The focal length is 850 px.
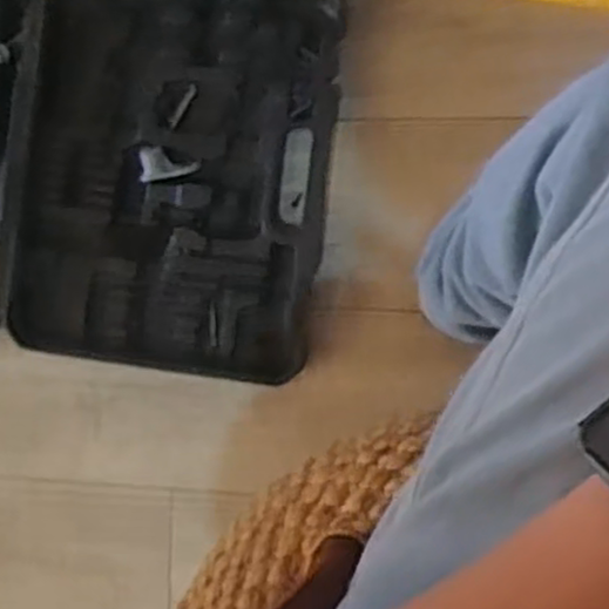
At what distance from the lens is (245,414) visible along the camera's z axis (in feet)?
2.843

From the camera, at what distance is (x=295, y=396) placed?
86.8 centimetres

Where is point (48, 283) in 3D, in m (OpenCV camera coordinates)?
(-0.266, -0.023, 0.872)

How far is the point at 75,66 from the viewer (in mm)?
868

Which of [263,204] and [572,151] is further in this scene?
[263,204]

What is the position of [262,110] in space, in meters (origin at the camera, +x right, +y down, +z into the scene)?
(-0.043, -0.198, 0.852)

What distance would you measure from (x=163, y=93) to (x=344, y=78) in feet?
0.616

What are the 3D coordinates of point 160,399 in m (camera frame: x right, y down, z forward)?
(-0.151, 0.098, 0.893)

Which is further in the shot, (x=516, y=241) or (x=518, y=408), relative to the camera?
(x=516, y=241)

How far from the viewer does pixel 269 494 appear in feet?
1.997

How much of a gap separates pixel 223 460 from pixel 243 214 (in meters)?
0.254

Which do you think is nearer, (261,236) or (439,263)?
(439,263)

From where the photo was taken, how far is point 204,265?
0.854 meters

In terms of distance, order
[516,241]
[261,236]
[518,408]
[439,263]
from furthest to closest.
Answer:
1. [261,236]
2. [439,263]
3. [516,241]
4. [518,408]

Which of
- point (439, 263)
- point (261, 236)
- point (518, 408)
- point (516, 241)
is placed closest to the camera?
point (518, 408)

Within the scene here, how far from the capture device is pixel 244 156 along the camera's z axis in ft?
2.808

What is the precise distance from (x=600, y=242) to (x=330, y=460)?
0.283m

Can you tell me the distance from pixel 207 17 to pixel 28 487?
1.758 ft

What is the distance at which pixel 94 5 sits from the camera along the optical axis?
86.7 cm

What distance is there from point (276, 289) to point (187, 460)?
8.42 inches

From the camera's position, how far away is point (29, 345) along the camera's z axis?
0.869m

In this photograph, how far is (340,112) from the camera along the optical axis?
2.774ft

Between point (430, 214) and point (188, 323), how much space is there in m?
0.270
